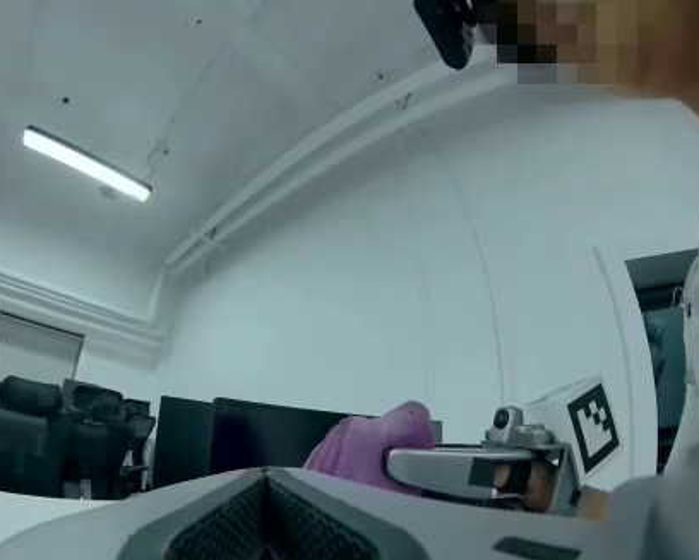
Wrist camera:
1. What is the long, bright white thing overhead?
It is a ceiling light.
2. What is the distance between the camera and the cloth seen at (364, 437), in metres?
0.18
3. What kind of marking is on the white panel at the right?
It has a black and white square marker pattern, like a fiducial tag.
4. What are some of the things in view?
Office chairs, monitors, a ceiling light, a purple cloth and a gripper.
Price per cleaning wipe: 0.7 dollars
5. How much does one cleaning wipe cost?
One cleaning wipe costs 0.7 dollars.
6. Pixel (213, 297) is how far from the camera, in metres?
2.62
